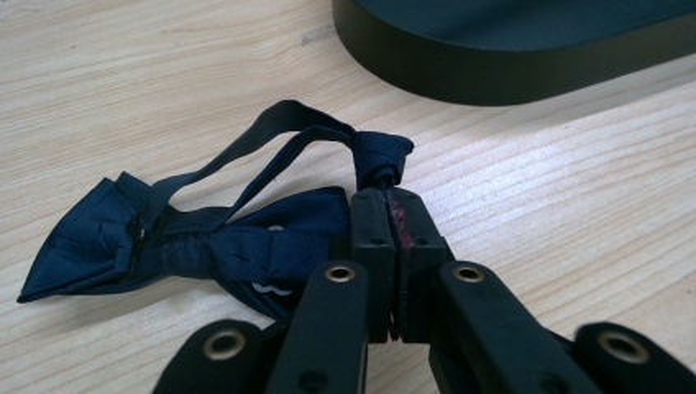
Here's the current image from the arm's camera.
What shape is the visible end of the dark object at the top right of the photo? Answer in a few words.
Rounded, with a smooth curved edge

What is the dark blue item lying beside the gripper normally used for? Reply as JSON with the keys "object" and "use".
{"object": "bow tie", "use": "worn around the neck as a formal or decorative accessory"}

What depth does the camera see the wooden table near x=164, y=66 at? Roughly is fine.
approx. 18 cm

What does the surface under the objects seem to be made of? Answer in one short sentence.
It seems to be made of light-coloured wood or a wood-grain laminate.

